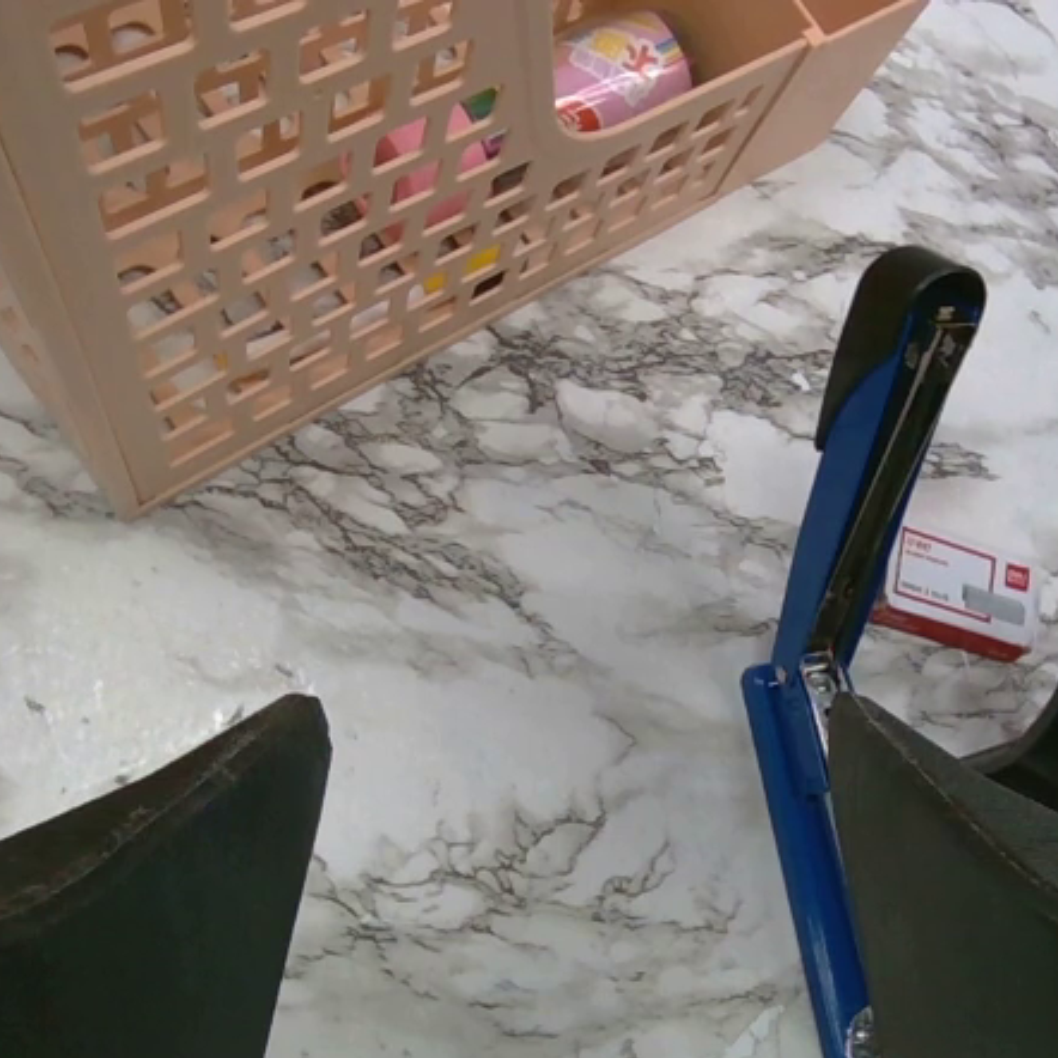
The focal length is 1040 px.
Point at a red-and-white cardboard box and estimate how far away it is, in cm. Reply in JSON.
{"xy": [956, 599], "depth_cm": 38.7}
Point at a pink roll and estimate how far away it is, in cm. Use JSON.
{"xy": [618, 58], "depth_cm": 35.6}
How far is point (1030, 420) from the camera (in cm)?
44.0
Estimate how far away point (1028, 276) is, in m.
0.46
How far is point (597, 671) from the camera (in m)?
0.35
